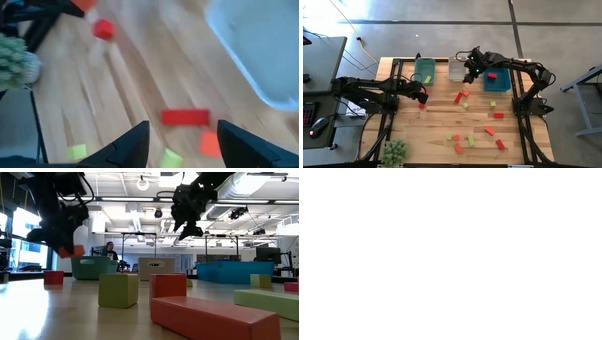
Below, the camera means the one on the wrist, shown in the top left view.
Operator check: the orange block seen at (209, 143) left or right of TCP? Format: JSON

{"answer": "right"}

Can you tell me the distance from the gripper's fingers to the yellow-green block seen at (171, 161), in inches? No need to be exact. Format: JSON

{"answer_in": 7}

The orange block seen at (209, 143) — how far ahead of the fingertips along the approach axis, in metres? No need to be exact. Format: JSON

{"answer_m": 0.10}

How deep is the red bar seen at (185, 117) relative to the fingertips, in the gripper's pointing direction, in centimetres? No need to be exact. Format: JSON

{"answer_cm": 15}

